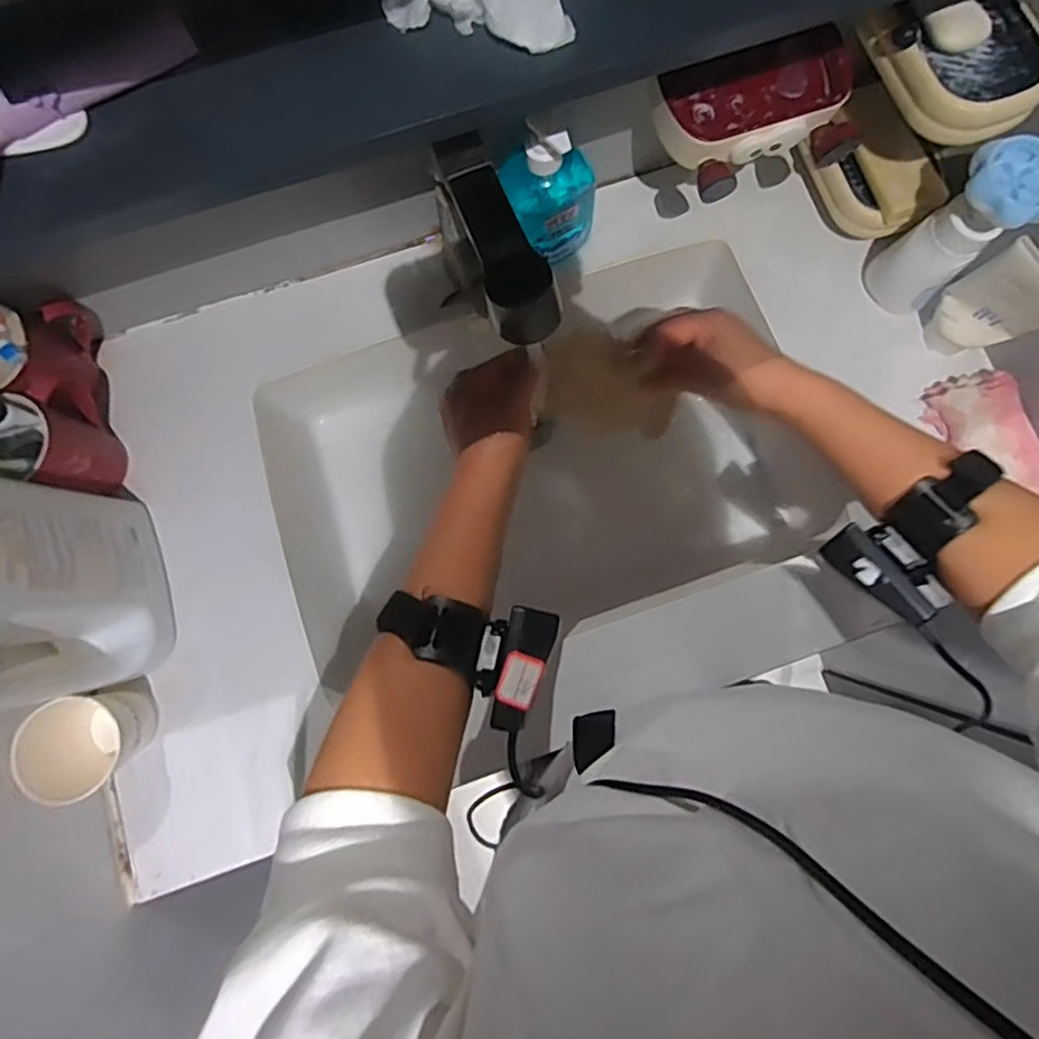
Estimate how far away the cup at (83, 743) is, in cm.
52.8
